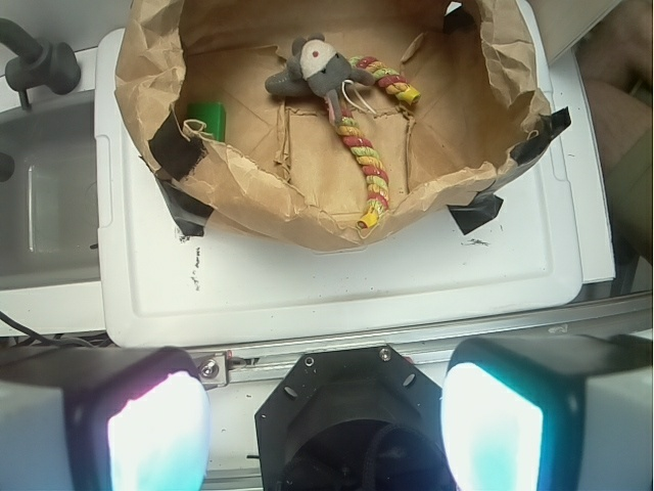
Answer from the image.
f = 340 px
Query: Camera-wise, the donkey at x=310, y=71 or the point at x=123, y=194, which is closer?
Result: The donkey at x=310, y=71
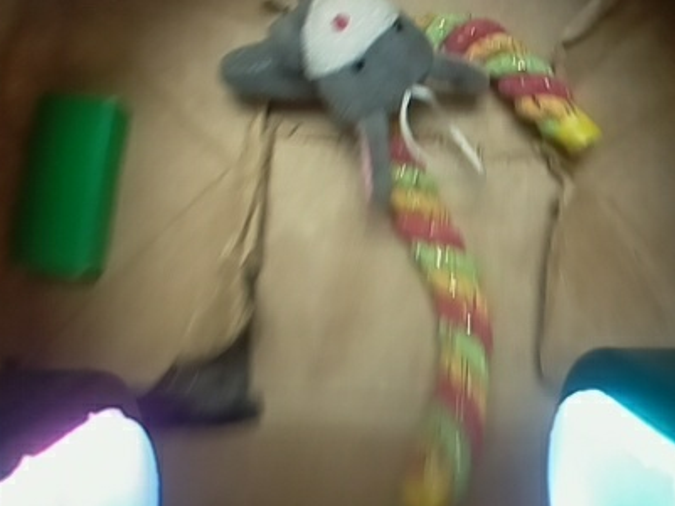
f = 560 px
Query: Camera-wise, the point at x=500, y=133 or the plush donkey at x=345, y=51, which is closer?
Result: The plush donkey at x=345, y=51
